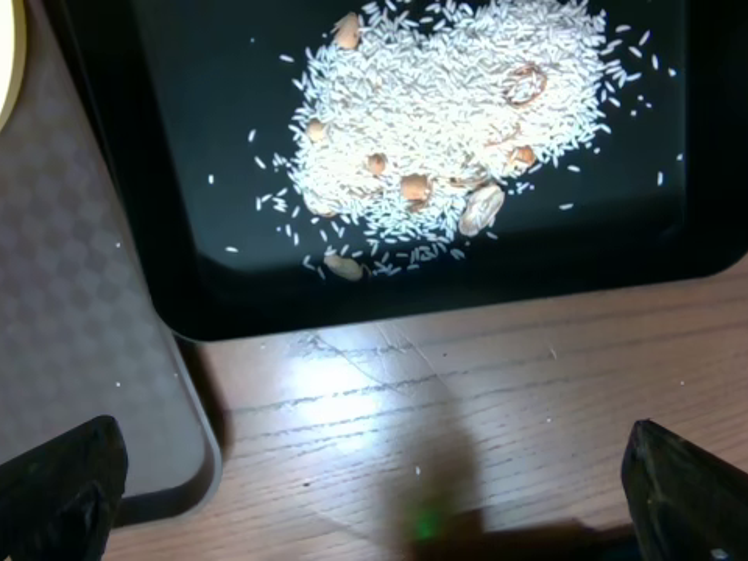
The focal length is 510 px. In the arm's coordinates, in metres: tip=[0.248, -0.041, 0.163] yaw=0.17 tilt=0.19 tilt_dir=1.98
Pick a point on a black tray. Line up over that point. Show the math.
Black tray: at (714, 234)
Spot straight below the gripper: (384, 263)
Gap right in the picture ≈ 0.153 m
Gap up in the picture ≈ 0.020 m
Picture right, in the arm's axes = (cos(yaw), sin(yaw)) = (cos(0.17), sin(0.17)) = (0.986, 0.169)
Picture up, in the arm's axes = (-sin(yaw), cos(yaw)) = (-0.169, 0.986)
Move = gap right × picture right + gap up × picture up = 0.153 × (0.986, 0.169) + 0.020 × (-0.169, 0.986) = (0.147, 0.046) m
Target = tip + move = (0.248, -0.041) + (0.147, 0.046) = (0.395, 0.005) m
Distance to move = √(0.147² + 0.046²) = 0.154 m
Lined up to begin with (within 0.02 m)? 0.154 ≥ 0.02, so no
